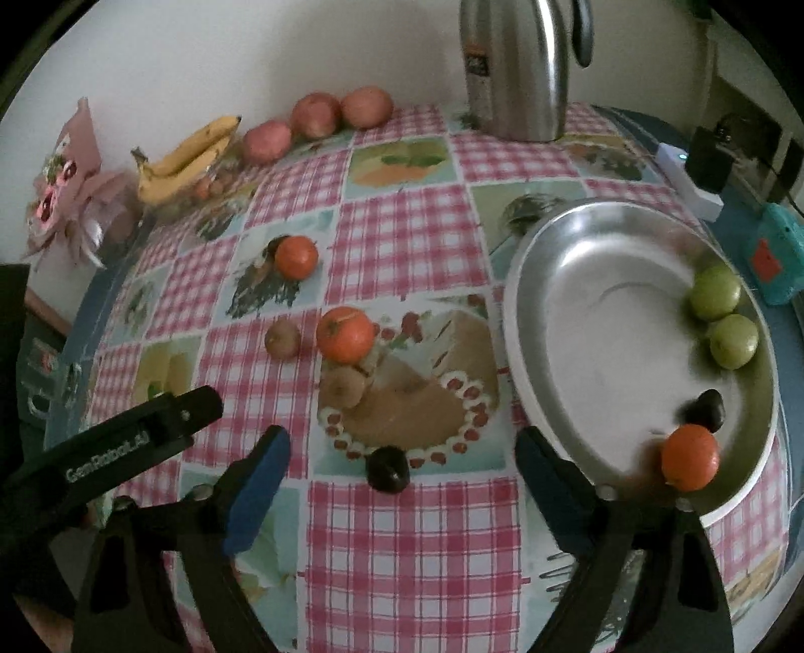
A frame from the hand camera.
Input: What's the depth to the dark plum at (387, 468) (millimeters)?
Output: 147 millimeters
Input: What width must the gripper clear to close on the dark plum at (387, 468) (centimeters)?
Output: 2.2 centimeters
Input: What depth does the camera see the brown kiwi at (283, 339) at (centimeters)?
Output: 19.5 centimeters
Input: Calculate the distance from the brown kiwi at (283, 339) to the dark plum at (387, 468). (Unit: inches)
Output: 4.3 inches
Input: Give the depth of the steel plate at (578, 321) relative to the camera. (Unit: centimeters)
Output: 17.8 centimeters
